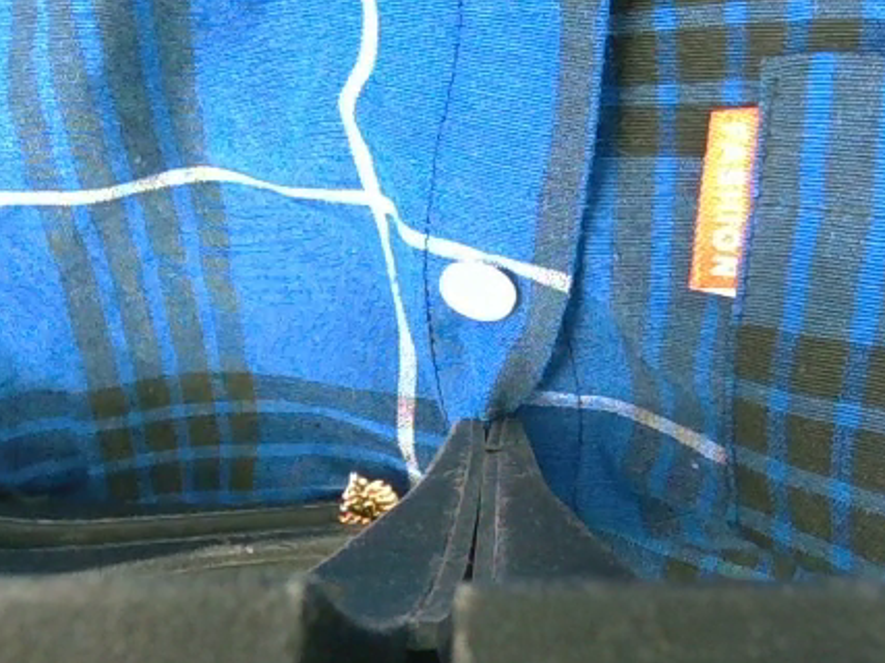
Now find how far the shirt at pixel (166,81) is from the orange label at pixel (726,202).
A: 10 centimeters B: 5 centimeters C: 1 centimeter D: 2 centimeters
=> A
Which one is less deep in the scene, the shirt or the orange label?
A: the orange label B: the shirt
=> A
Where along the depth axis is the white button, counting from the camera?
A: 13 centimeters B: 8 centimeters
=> A
